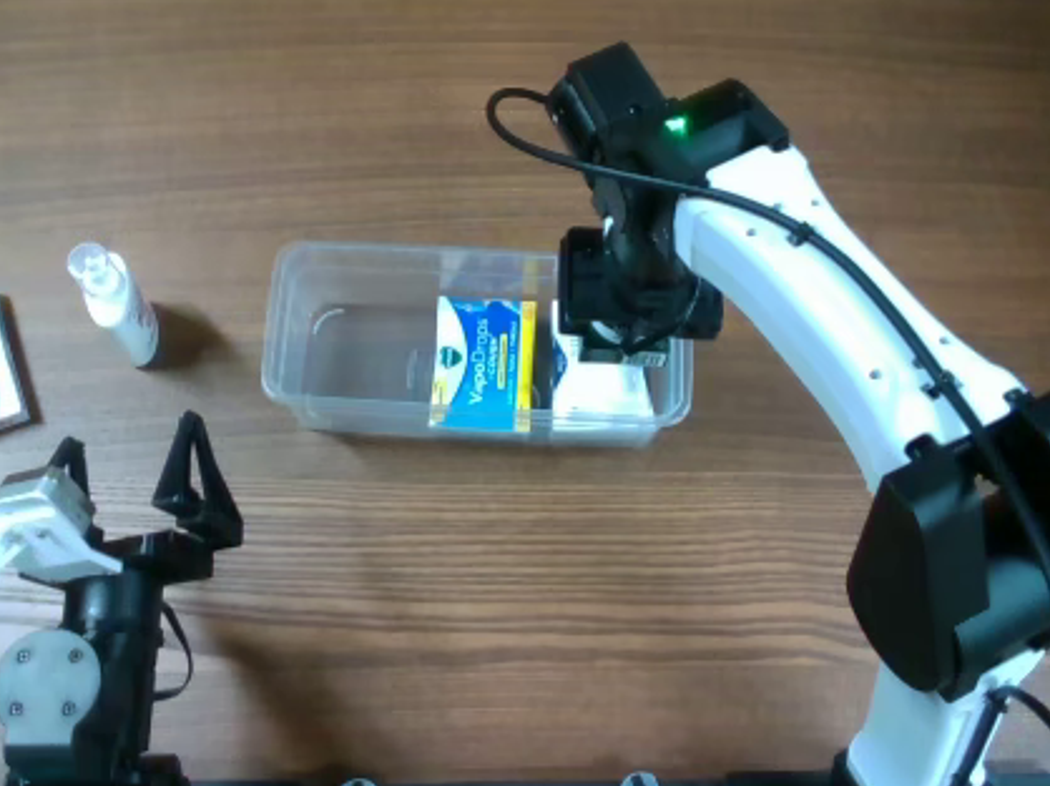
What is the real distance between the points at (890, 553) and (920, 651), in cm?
4.9
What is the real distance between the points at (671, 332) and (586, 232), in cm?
8.7
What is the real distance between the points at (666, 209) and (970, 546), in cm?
21.9
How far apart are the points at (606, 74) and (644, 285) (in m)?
0.128
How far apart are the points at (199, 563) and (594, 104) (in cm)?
36.4
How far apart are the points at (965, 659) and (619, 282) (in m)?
0.314
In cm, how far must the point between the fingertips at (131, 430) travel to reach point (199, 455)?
5.7
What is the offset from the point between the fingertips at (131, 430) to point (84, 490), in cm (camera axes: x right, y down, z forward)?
-3.7, 4.1, 1.8
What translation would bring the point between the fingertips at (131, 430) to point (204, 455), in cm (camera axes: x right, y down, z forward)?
5.3, 1.5, -2.4
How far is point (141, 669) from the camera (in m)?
0.676
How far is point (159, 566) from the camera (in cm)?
69.8
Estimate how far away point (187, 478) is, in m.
0.692
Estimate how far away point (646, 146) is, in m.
0.569
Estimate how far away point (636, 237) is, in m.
0.619
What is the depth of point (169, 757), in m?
0.709
